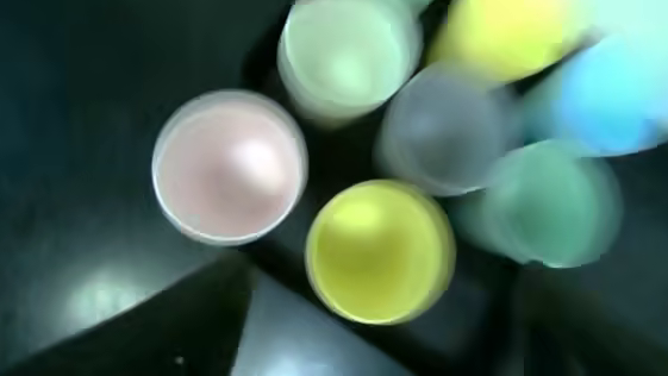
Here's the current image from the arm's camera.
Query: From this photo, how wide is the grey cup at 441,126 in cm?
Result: about 7.9 centimeters
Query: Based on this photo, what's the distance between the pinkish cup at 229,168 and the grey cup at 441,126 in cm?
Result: about 12.9 centimeters
